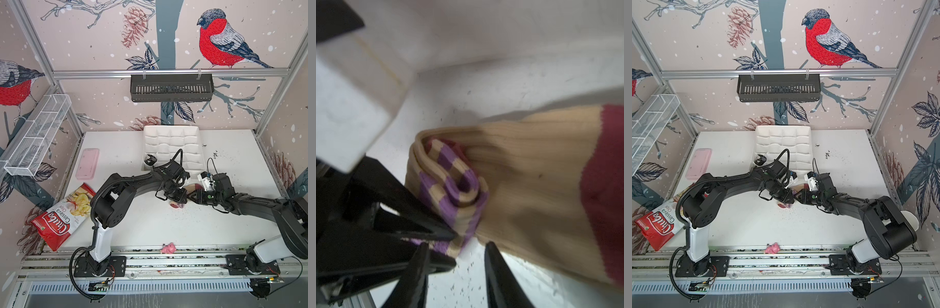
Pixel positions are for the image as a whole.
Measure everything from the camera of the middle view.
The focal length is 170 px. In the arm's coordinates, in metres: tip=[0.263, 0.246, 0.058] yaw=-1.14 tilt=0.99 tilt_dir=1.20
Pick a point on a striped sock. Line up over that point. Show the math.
Striped sock: pixel (451, 181)
Going straight down, the gripper lands at: (486, 238)
Offset right in the picture ≈ 0.000 m
Offset up in the picture ≈ 0.034 m
Picture right, in the arm's axes = (cos(yaw), sin(yaw)) = (cos(-1.14), sin(-1.14)) = (0.418, -0.909)
Picture up, in the arm's axes = (-sin(yaw), cos(yaw)) = (0.909, 0.418)
Move = offset right · picture right + offset up · picture up = 0.000 · (0.418, -0.909) + 0.034 · (0.909, 0.418) = (0.031, 0.014) m
New position = tip + move = (0.263, 0.246) + (0.031, 0.014) = (0.294, 0.260) m
Distance to move = √(0.031² + 0.014²) = 0.034 m
Already lined up (within 0.02 m)? 0.034 ≥ 0.02, so no
